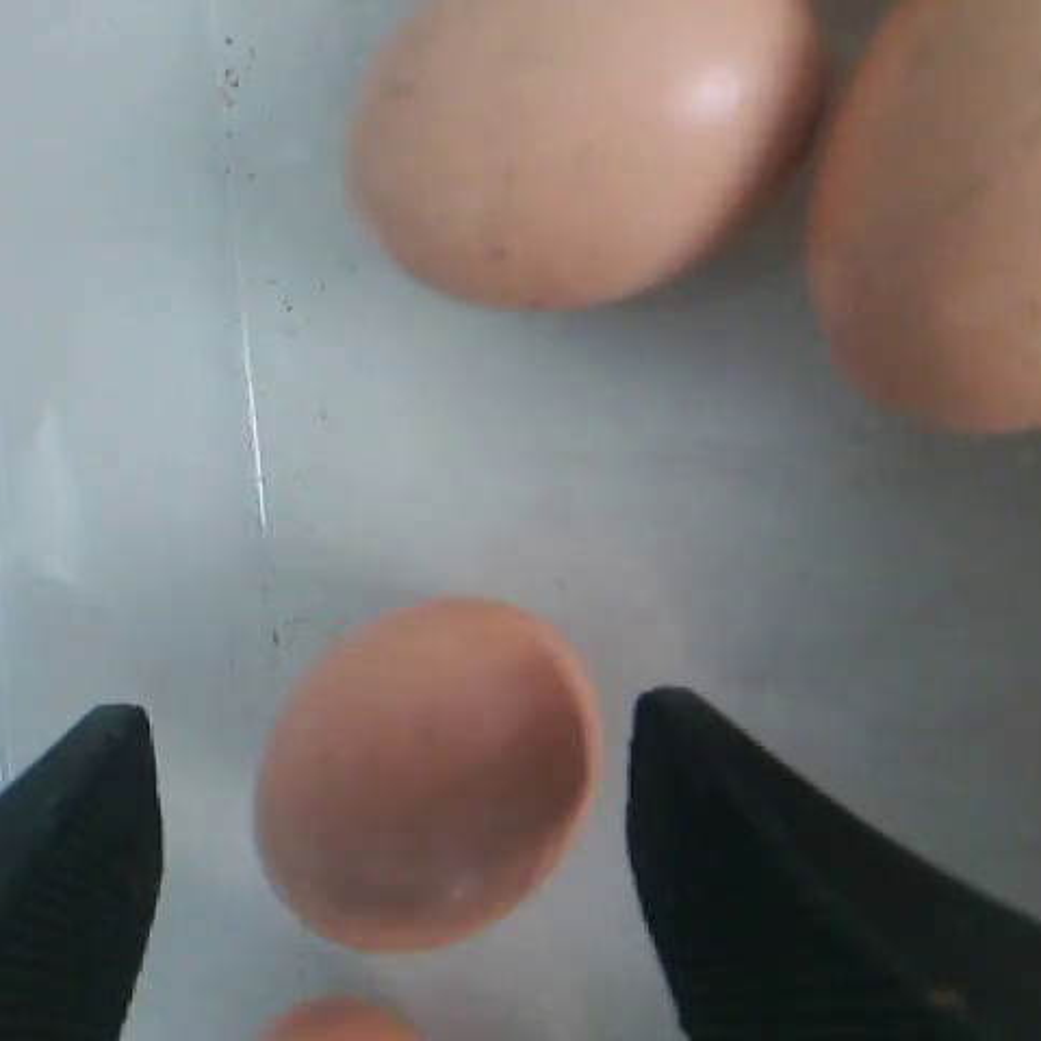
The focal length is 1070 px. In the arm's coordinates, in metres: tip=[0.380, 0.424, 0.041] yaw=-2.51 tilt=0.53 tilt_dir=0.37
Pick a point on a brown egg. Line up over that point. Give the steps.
Brown egg: pixel (423, 770)
Where the gripper would land: (460, 714)
Offset right in the image ≈ -0.003 m
Offset up in the image ≈ -0.006 m
Image right, in the arm's axes = (cos(yaw), sin(yaw)) = (cos(-2.51), sin(-2.51)) = (-0.807, -0.590)
Image up, in the arm's axes = (-sin(yaw), cos(yaw)) = (0.590, -0.807)
Move = offset right * image right + offset up * image up = -0.003 * (-0.807, -0.590) + (-0.006) * (0.590, -0.807) = (-0.001, 0.007) m
Target = tip + move = (0.380, 0.424) + (-0.001, 0.007) = (0.379, 0.431) m
Distance to move = sqrt((-0.001)^2 + 0.007^2) = 0.007 m
Lined up already (within 0.02 m)? 0.007 < 0.02, so yes
